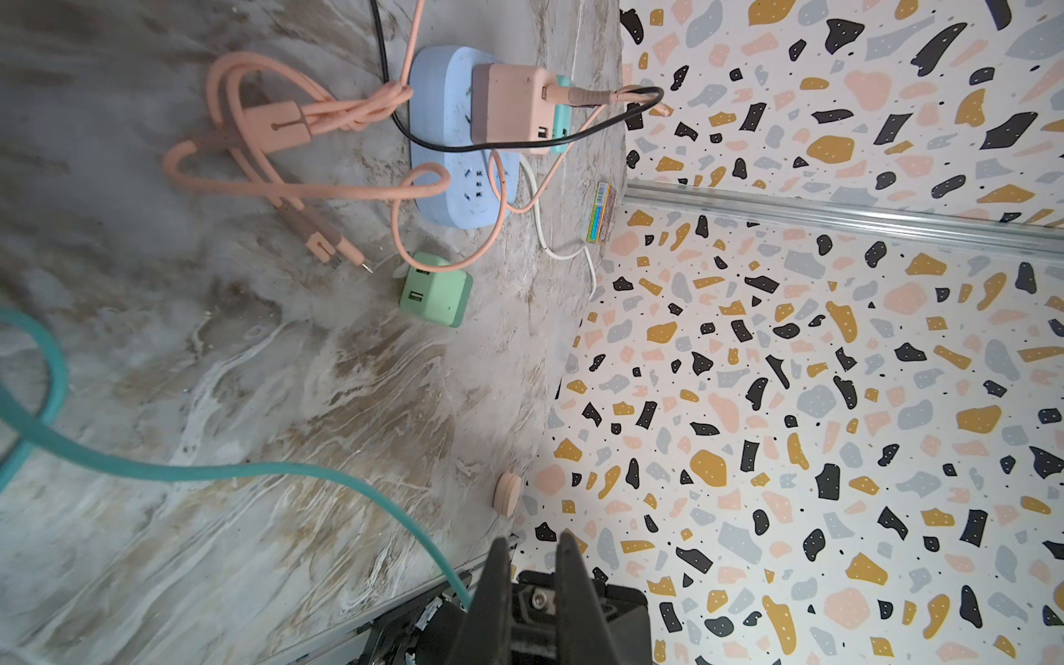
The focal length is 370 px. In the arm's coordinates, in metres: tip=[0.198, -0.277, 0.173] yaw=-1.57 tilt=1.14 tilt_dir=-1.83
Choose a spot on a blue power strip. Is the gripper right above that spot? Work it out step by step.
Blue power strip: at (441, 72)
Spot straight below the gripper: (165, 364)
Gap right in the image ~ 0.172 m
Gap up in the image ~ 0.074 m
Image right, in the arm's axes = (cos(yaw), sin(yaw)) = (cos(-1.57), sin(-1.57)) = (0.001, -1.000)
Image up, in the arm's axes = (-sin(yaw), cos(yaw)) = (1.000, 0.001)
Move = gap right * image right + gap up * image up = 0.172 * (0.001, -1.000) + 0.074 * (1.000, 0.001) = (0.074, -0.172) m
Target = tip + move = (0.198, -0.277) + (0.074, -0.172) = (0.272, -0.449) m
Distance to move = sqrt(0.074**2 + (-0.172)**2) = 0.187 m
Lined up (within 0.02 m)? 0.187 >= 0.02, so no
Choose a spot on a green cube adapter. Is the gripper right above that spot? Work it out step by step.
Green cube adapter: at (434, 298)
Spot straight below the gripper: (165, 364)
Gap right in the image ~ 0.128 m
Gap up in the image ~ -0.041 m, after correcting for the viewing angle (in raw pixels, the point is above the landing spot)
Image right, in the arm's axes = (cos(yaw), sin(yaw)) = (cos(-1.57), sin(-1.57)) = (0.001, -1.000)
Image up, in the arm's axes = (-sin(yaw), cos(yaw)) = (1.000, 0.001)
Move = gap right * image right + gap up * image up = 0.128 * (0.001, -1.000) + (-0.041) * (1.000, 0.001) = (-0.041, -0.128) m
Target = tip + move = (0.198, -0.277) + (-0.041, -0.128) = (0.157, -0.405) m
Distance to move = sqrt((-0.041)**2 + (-0.128)**2) = 0.134 m
Lined up (within 0.02 m)? 0.134 >= 0.02, so no
